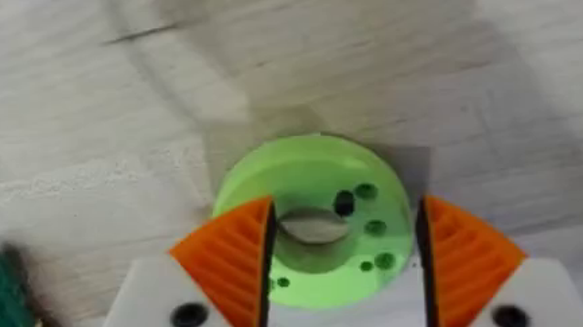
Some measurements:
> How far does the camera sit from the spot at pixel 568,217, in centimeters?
22.1
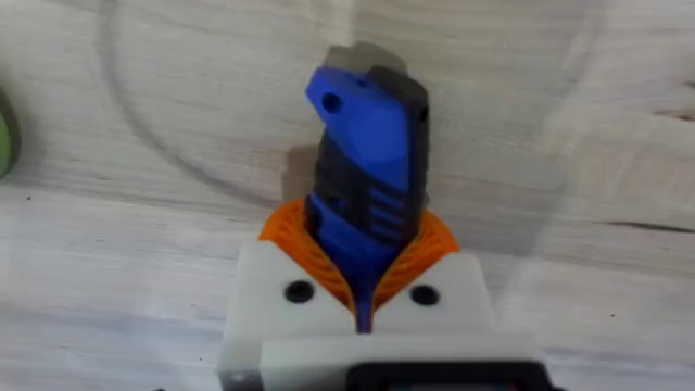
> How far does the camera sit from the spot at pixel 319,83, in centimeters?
16.1
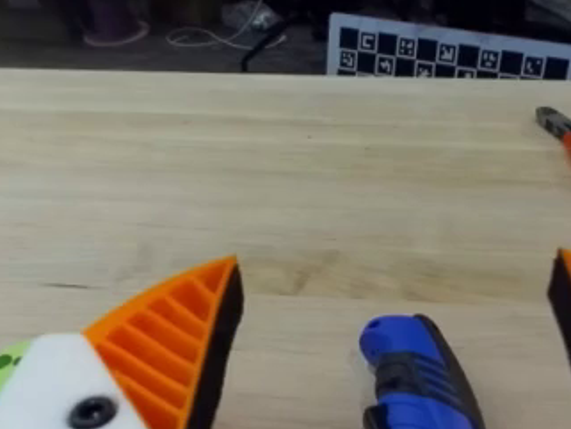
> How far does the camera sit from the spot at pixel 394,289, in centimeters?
40.5
